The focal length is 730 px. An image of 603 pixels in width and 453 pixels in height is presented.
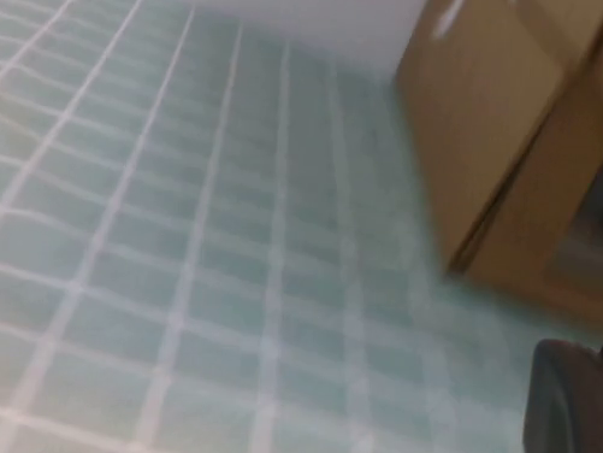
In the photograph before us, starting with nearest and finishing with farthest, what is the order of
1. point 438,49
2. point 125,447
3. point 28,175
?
1. point 125,447
2. point 28,175
3. point 438,49

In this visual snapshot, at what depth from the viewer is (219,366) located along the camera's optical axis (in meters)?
0.35

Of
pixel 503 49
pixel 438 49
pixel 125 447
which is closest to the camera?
pixel 125 447

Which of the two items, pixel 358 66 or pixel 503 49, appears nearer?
pixel 503 49

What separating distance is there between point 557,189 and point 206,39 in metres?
0.42

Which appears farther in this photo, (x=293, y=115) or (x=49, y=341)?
(x=293, y=115)

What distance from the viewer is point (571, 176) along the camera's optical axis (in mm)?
447

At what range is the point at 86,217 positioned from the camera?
39.8 centimetres

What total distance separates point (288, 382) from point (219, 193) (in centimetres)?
16.8

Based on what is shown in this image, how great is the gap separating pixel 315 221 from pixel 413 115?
0.20 metres

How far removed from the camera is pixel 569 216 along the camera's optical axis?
1.497 feet

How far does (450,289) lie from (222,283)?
18.2 centimetres

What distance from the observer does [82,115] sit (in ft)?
1.62

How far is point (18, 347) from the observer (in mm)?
301

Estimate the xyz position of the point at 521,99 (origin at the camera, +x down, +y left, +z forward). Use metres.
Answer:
(-0.082, -0.141, 0.471)

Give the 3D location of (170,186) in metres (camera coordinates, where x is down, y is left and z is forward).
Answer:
(-0.026, 0.084, 0.467)

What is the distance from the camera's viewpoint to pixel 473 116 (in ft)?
1.75

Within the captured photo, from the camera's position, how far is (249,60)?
2.446ft

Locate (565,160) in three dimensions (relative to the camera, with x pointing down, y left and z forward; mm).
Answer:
(-40, -159, 442)

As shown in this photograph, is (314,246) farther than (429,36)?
No

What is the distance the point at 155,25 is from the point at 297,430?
492 millimetres

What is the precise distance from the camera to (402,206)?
23.90 inches

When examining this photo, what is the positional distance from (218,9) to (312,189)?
29.3 centimetres
